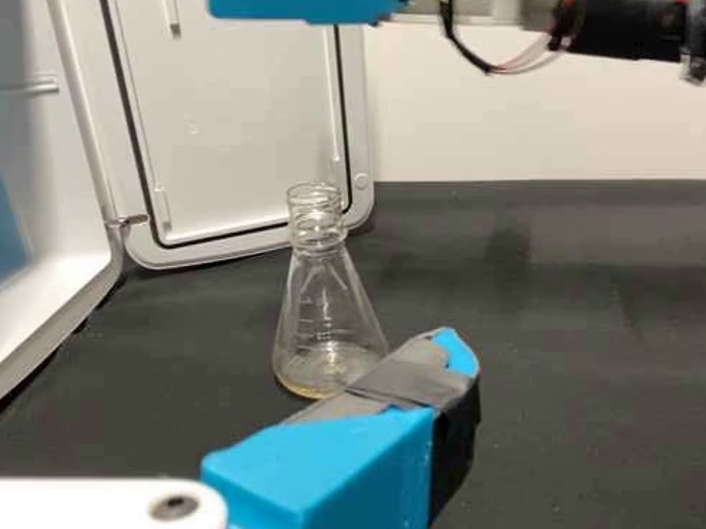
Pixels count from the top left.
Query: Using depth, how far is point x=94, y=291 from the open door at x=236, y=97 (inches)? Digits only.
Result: 8.8
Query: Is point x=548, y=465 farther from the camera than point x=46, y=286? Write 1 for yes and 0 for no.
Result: 0
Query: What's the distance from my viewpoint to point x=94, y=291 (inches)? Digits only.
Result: 22.4
